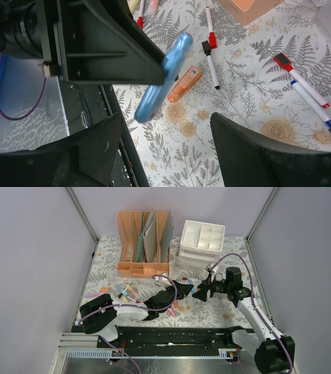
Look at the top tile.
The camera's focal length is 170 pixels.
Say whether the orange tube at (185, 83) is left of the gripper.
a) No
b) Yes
a)

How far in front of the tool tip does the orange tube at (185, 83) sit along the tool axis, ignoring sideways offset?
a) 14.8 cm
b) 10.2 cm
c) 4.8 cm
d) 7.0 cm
a)

